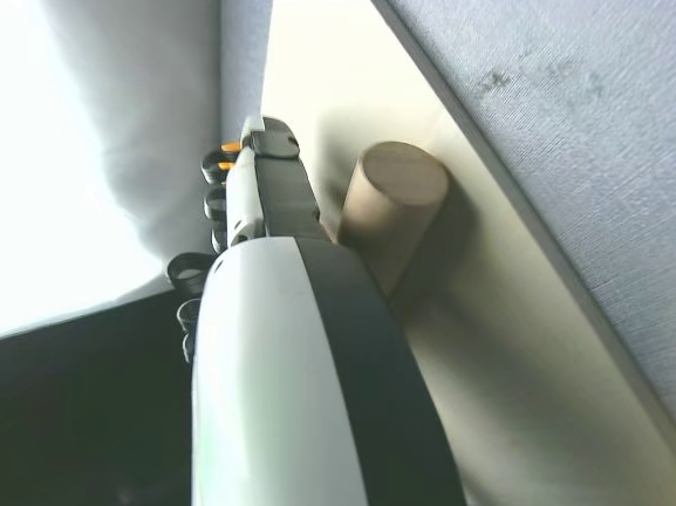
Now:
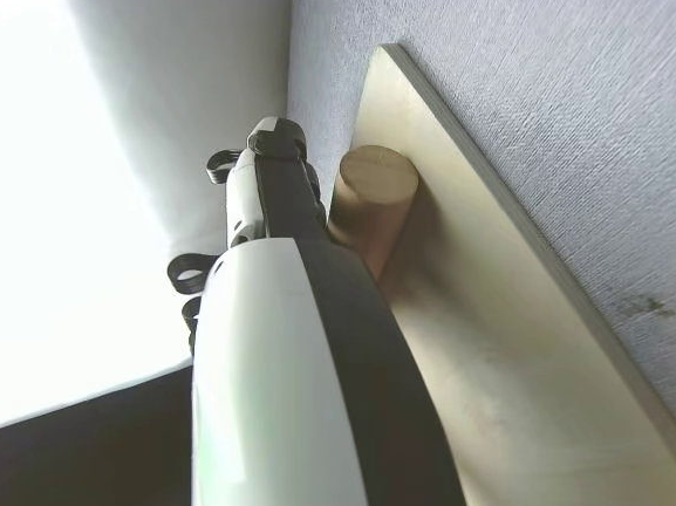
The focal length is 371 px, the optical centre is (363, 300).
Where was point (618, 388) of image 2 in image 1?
[473, 165]
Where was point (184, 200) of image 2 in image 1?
[116, 101]
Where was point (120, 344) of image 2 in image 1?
[53, 269]
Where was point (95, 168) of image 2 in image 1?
[19, 52]
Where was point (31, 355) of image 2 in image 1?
out of view
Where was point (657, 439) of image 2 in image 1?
[502, 201]
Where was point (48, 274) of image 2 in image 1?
out of view
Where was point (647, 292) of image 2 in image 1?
[490, 69]
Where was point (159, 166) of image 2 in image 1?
[88, 57]
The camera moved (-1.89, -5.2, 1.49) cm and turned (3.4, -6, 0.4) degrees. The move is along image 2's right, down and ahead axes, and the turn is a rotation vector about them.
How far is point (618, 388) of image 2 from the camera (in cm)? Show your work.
In image 1: (473, 165)
Lens distortion: small
With the camera's turn undone = (473, 165) rotated by (-3.4, 6, -0.4) degrees = (513, 184)
Disparity in y = 184 - 388 = -204 px
Pixels from centre = 184 - 300 = -116 px
Depth = (focal length · move down - pixels from centre · move ahead) / disparity = (371 · (-5.2) - (-116) · 1.49) / (-204) = (-1929.2 - (-172.84)) / (-204) = -1756.36 / (-204) = 8.6 cm
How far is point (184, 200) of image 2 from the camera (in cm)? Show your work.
In image 1: (116, 101)
Lens distortion: too large to triangulate
Depth ≈ 26.1 cm
